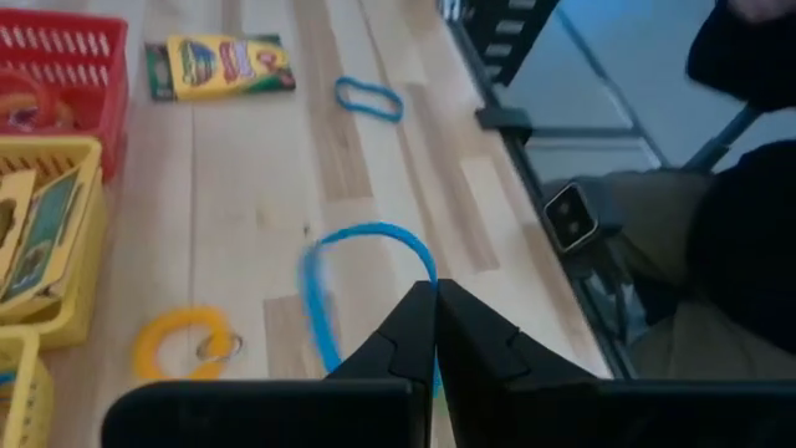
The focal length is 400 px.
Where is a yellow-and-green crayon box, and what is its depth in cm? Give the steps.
Location: (219, 65)
Endpoints: (149, 67), (289, 67)
Apparent span = 289 - 149 = 140 px
Physical span: about 11.5 cm
Distance = focal length * physical span / apparent span = 400 * 11.5 / 140 = 32.9 cm
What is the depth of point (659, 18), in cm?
270.5
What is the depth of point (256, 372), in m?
0.235
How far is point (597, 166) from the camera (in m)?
1.733
